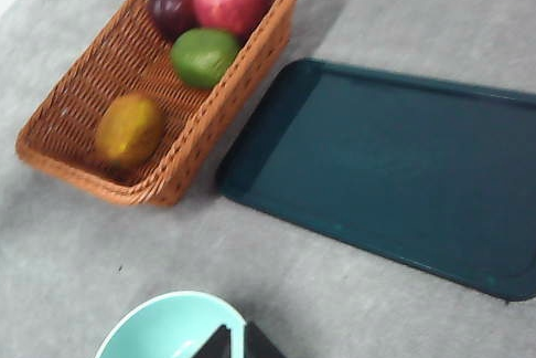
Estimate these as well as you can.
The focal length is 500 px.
A hand reaching in from which edge of the photo is more likely to knock the mint-green bowl at (151, 344), left or right?
a: right
b: left
b
To push the dark teal tray at (448, 178) off the nearer of the photo's left and right edges, which side of it do I poke, left or right?
a: right
b: left
b
